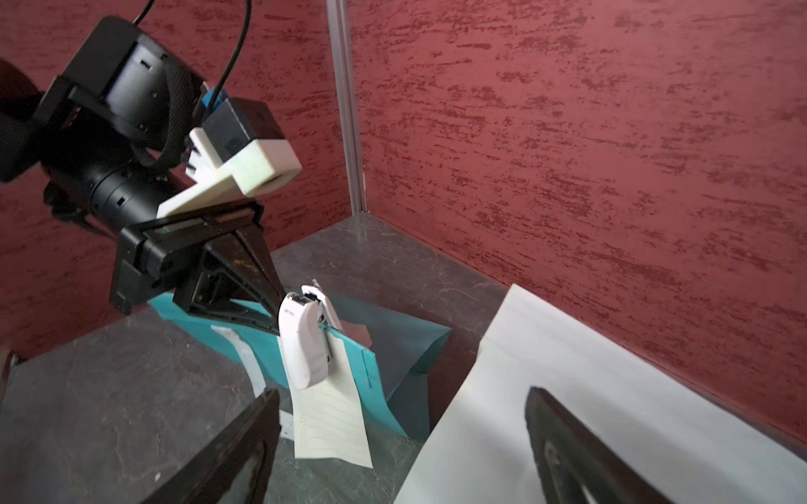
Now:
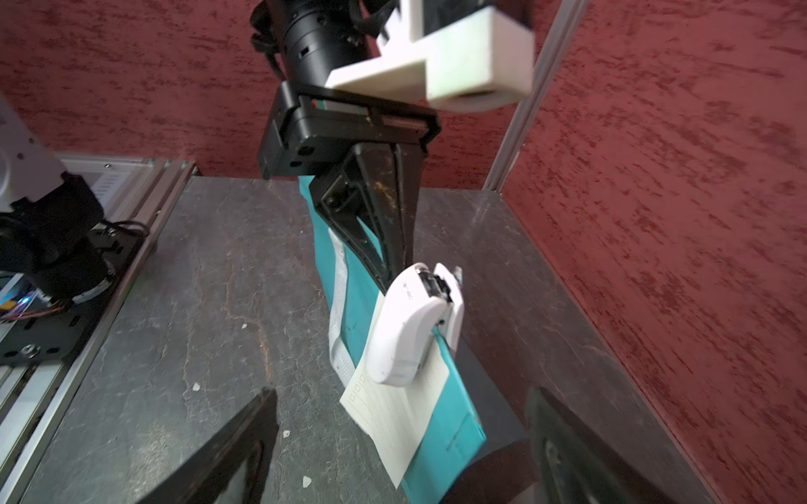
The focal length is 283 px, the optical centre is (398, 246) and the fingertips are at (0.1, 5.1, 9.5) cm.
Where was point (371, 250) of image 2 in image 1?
[254, 313]
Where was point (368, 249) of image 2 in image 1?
[252, 313]
